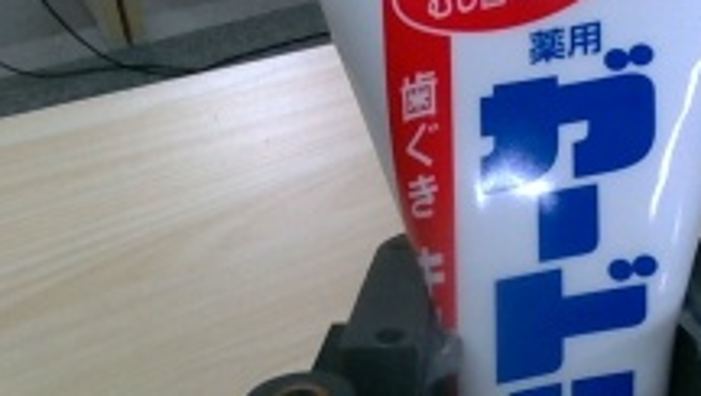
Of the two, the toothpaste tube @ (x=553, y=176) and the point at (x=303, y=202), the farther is the point at (x=303, y=202).
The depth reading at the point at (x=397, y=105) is 0.077 m.
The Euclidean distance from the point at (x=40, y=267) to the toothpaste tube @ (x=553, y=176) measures 0.253 m.
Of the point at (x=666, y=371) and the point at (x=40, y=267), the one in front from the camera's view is the point at (x=666, y=371).
